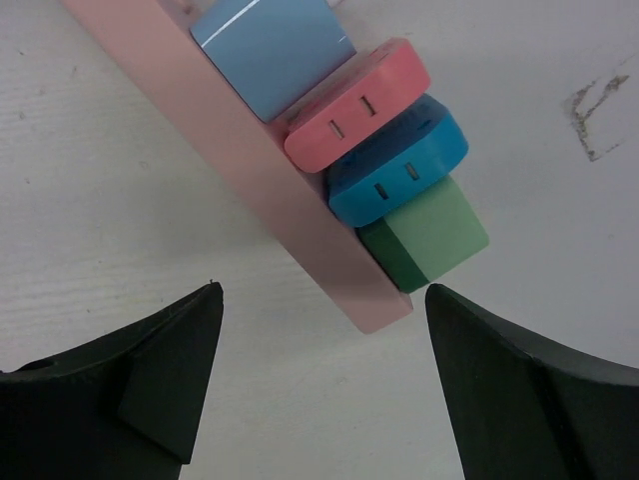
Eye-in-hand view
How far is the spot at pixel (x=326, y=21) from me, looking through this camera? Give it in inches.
approximately 5.2 in
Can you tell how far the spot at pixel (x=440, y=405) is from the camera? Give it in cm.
approximately 26.9 cm
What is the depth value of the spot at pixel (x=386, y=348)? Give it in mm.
approximately 246 mm
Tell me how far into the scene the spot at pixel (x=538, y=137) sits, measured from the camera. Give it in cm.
approximately 22.5 cm
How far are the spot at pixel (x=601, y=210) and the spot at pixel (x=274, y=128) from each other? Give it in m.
approximately 0.219 m
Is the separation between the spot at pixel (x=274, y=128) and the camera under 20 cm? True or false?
true
